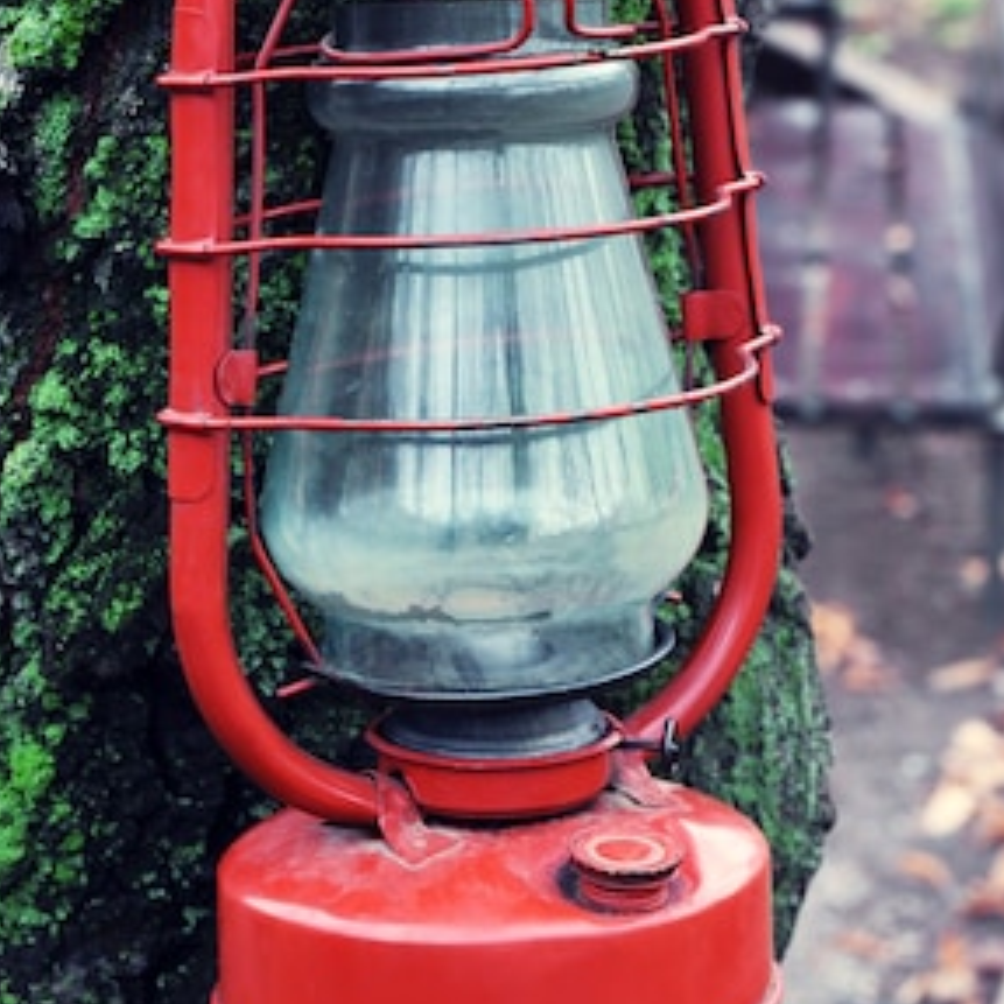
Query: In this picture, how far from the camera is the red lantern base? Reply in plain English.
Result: Roughly 79.9 centimeters.
